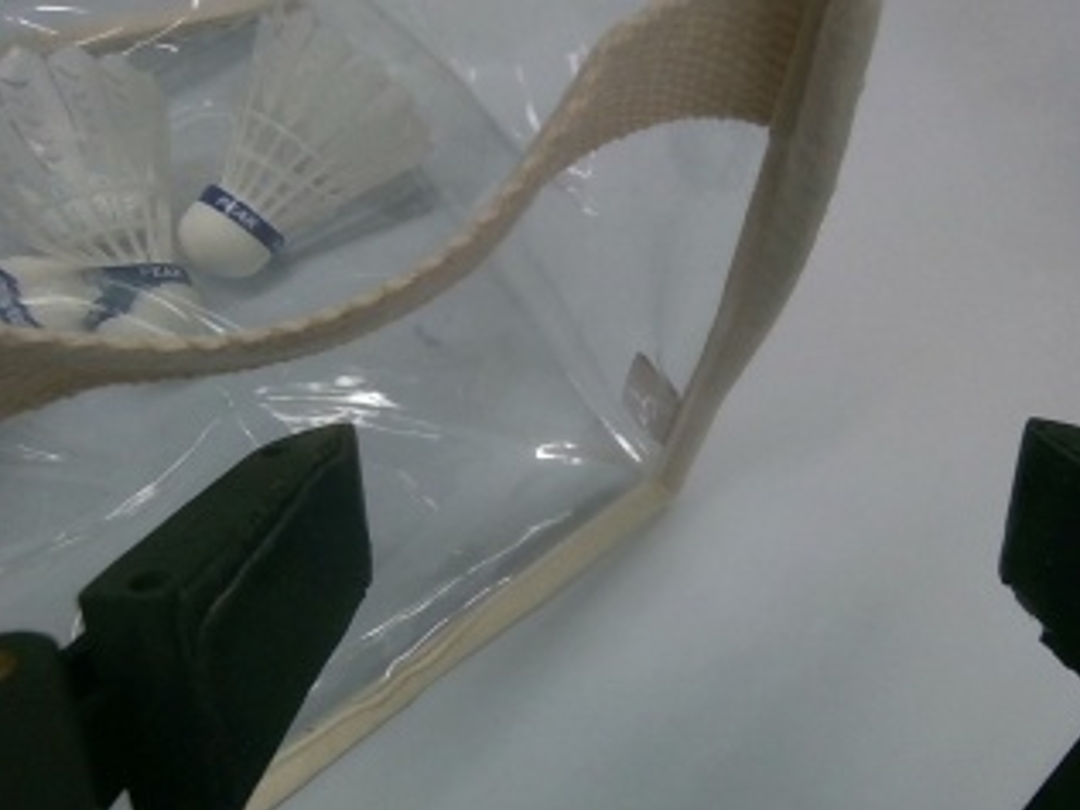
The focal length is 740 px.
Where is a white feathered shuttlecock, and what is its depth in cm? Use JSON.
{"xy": [46, 128], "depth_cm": 22.4}
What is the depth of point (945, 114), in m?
0.378
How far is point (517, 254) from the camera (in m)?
0.271
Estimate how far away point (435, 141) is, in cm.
28.2
